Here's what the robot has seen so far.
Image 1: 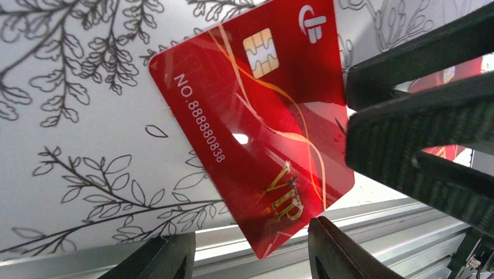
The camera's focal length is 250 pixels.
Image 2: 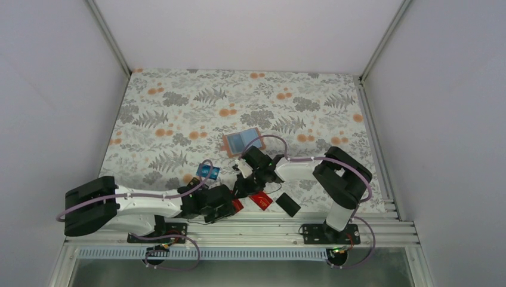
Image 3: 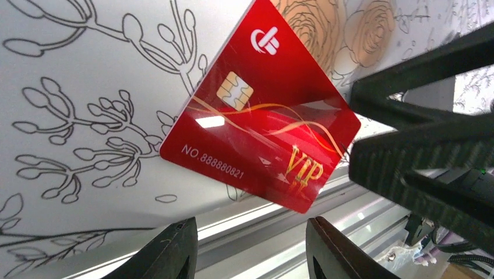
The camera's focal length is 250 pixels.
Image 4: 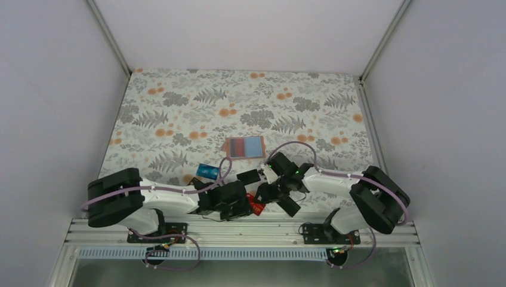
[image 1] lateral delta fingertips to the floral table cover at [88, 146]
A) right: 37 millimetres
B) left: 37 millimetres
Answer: B
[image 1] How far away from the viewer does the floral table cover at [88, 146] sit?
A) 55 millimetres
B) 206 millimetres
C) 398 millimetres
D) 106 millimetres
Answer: A
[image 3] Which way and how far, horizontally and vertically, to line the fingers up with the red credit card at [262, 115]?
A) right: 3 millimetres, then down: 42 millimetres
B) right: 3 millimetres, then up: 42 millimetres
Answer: B
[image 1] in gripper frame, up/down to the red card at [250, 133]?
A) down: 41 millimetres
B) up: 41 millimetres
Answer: B
